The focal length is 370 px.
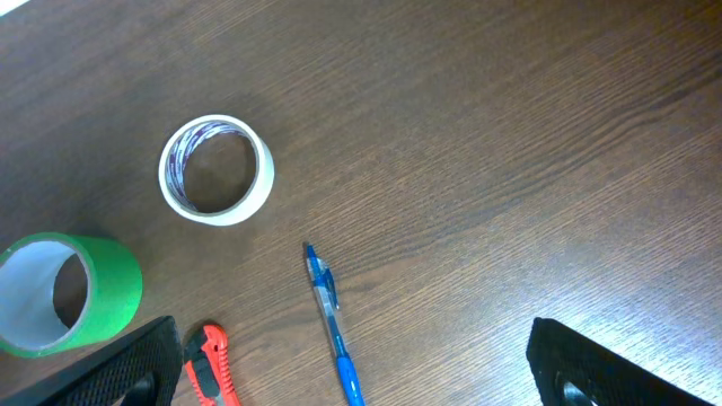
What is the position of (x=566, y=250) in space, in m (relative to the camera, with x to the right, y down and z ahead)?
(0.164, 0.038, 0.285)

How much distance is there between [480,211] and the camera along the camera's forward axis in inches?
11.65

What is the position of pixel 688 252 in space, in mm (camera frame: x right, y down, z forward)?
(253, 38, 277)

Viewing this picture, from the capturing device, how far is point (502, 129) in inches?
12.07

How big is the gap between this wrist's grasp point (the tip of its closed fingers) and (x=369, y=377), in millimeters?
212

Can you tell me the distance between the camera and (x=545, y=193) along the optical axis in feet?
0.96

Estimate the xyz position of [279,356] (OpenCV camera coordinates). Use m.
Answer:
(-0.062, 0.123, 0.289)

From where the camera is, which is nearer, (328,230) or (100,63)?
(328,230)

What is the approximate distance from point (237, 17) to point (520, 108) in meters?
0.28

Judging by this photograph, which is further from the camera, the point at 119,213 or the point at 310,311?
the point at 119,213

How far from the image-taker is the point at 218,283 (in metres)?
0.30

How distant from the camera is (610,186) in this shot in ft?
0.95

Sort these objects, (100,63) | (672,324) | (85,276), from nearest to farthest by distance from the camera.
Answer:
1. (672,324)
2. (85,276)
3. (100,63)

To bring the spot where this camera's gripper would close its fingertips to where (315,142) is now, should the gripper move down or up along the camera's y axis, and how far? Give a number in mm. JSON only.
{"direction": "up", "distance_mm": 87}

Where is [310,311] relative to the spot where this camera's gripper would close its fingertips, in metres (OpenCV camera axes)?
(-0.037, 0.053, 0.199)

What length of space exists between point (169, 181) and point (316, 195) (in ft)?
0.40

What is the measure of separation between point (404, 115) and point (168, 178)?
8.05 inches

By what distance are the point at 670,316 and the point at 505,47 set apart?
248 millimetres

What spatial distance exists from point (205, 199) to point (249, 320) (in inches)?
4.36

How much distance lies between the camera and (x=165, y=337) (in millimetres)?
87

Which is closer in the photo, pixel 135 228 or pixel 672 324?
pixel 672 324

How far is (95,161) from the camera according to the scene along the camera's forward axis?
33.5 centimetres

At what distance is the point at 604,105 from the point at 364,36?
21.3cm

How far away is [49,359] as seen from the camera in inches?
12.03

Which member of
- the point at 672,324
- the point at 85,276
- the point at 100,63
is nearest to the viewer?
the point at 672,324

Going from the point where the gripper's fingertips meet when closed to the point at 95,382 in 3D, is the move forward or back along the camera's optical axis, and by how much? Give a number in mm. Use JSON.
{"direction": "back", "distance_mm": 30}

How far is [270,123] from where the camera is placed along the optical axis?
0.33 m
